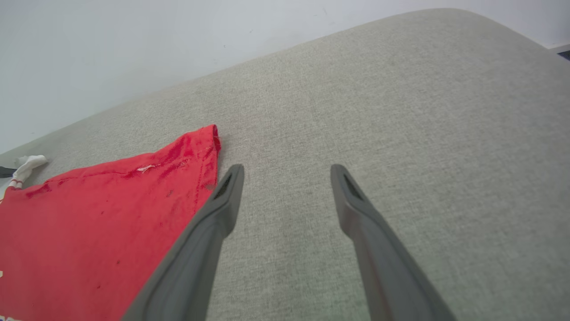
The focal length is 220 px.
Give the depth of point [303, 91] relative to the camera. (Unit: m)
approximately 0.231 metres
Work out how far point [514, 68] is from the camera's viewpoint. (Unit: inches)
approximately 7.4 inches
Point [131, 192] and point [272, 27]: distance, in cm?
approximately 43.9 centimetres
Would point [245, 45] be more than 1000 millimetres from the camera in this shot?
no
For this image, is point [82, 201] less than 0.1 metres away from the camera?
no
